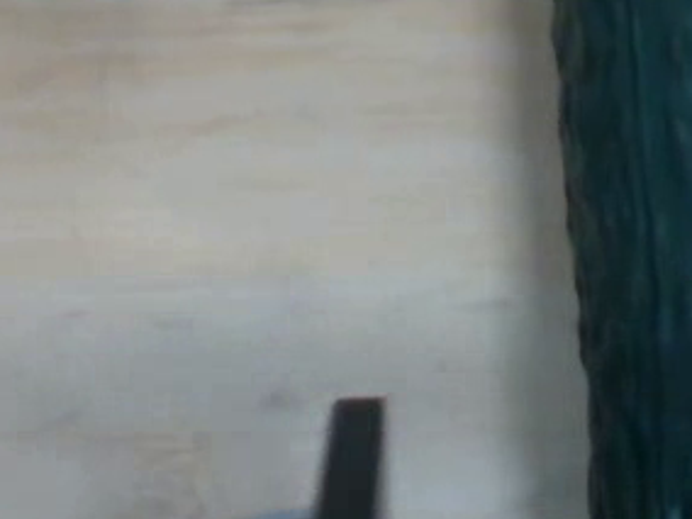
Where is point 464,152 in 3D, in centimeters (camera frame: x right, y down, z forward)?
(1.8, -1.6, 22.3)

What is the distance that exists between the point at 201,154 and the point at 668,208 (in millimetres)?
78

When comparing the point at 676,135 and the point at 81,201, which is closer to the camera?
the point at 676,135

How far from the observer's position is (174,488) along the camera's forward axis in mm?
218

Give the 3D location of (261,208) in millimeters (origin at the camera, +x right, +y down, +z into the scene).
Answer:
(-13, -8, 225)

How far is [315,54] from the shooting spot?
229 millimetres

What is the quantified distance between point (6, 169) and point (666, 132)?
10.4 centimetres

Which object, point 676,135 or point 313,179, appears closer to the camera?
point 676,135

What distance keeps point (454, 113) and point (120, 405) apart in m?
0.067

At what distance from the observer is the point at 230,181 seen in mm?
227

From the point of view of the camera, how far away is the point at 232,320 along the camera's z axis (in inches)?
8.74

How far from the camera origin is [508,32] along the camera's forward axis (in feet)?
0.741

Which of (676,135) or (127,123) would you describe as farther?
(127,123)

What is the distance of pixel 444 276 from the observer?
0.718 ft

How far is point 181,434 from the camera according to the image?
21.9 cm

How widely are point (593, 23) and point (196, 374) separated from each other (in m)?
0.078

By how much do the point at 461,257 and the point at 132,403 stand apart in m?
0.053

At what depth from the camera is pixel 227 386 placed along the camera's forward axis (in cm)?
22.0

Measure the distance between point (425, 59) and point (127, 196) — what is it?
0.050 m

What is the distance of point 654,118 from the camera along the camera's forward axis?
186 mm

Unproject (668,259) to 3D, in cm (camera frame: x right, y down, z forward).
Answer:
(4.1, 0.0, 18.3)
